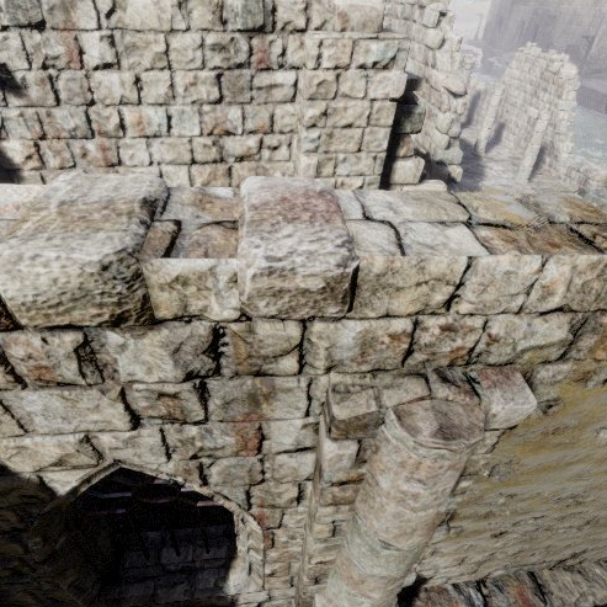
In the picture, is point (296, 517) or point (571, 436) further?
point (296, 517)

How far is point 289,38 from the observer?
15.4 feet

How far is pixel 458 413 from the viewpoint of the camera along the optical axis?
246cm

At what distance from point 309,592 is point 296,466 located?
8.29 feet

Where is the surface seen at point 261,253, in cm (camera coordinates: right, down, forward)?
(-20, -25, 187)

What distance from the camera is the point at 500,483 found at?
394cm

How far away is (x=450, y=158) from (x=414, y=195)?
9.52 meters

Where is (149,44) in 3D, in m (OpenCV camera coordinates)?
(-1.85, -3.11, 4.53)

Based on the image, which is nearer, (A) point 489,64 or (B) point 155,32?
(B) point 155,32

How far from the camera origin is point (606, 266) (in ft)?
7.18

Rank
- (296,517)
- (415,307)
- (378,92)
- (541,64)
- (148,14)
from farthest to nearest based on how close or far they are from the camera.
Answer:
1. (541,64)
2. (378,92)
3. (148,14)
4. (296,517)
5. (415,307)

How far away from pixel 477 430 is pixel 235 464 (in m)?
1.80

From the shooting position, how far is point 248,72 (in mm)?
4883

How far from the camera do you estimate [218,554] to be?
17.2 ft

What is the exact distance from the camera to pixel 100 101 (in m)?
4.86

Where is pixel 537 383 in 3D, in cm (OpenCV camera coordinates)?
(170, 57, 290)

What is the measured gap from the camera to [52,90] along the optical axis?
4704mm

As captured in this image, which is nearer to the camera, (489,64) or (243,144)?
(243,144)

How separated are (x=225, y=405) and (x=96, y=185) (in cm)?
156

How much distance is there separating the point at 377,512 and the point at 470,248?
205cm

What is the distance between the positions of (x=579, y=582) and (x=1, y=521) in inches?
305

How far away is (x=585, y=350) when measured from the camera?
2.69 metres

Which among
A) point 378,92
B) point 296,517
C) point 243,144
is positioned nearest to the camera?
point 296,517
